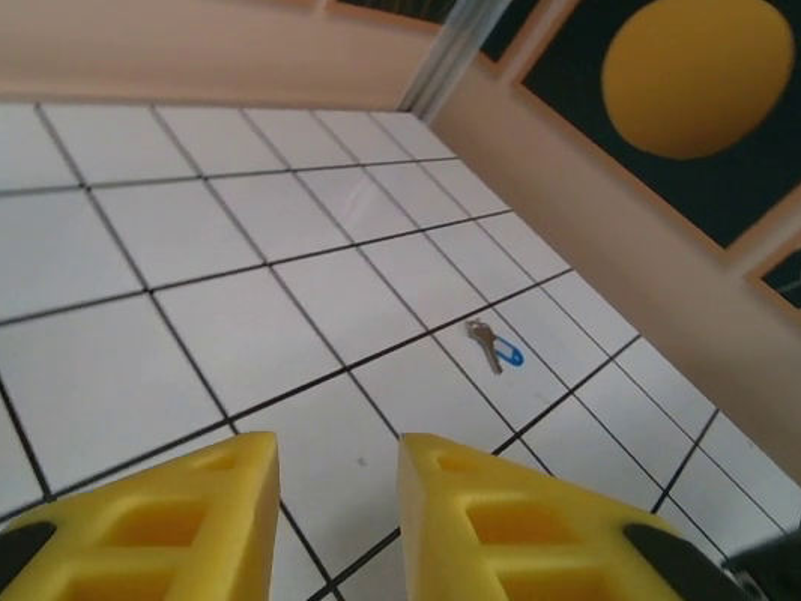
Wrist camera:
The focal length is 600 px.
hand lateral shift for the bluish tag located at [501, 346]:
5.6 in to the right
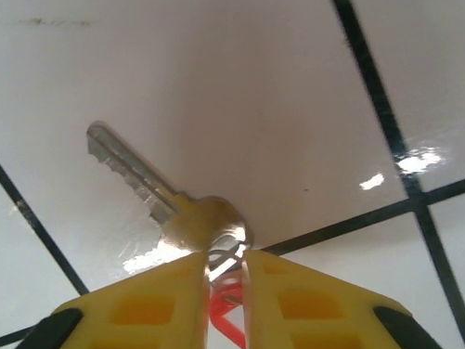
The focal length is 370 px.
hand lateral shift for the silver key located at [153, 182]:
0.8 in to the left
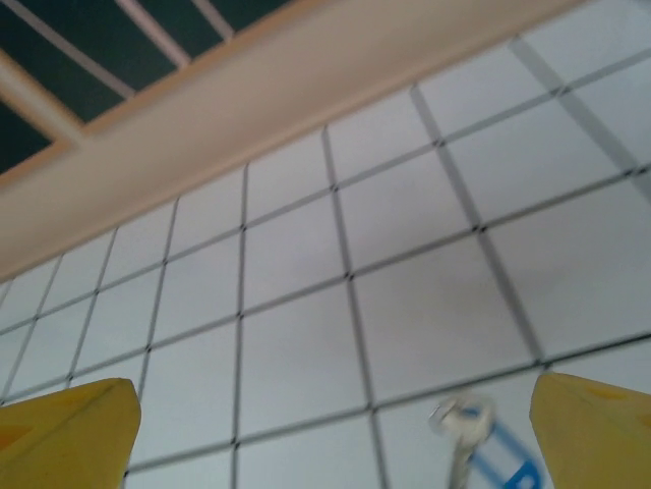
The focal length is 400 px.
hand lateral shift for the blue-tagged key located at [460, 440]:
2.8 in to the right
